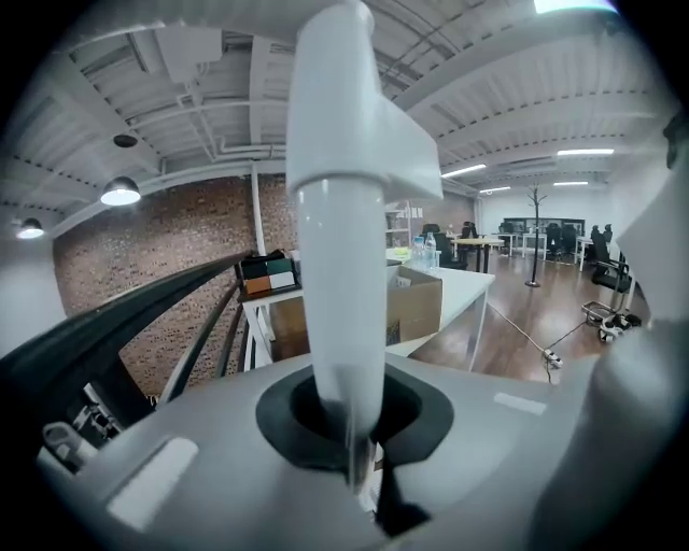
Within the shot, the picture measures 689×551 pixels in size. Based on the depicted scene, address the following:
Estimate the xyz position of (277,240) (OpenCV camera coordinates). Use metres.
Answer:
(-1.257, -0.598, 2.826)

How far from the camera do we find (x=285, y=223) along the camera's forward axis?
9.435 feet

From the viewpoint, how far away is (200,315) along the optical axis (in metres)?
2.123

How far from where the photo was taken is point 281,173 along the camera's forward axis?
8.947 feet

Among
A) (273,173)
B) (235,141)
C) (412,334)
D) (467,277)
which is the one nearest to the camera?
(412,334)

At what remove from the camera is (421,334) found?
325 millimetres

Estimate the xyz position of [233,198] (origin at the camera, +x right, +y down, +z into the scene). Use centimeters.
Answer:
(-195.7, -129.8, 235.0)

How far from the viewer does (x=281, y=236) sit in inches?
112.56

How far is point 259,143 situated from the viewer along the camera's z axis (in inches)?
81.50

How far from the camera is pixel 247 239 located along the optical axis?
254.8 cm

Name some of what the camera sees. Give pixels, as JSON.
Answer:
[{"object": "handle", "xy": [346, 214]}]

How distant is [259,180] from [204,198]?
3.408 ft

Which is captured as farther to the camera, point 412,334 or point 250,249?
point 250,249

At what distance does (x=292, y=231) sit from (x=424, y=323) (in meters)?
3.020

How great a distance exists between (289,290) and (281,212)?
98.08 inches

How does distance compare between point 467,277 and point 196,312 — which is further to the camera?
point 196,312

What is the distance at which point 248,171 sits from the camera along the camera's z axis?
7.905 ft

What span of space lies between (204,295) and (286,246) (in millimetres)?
1675
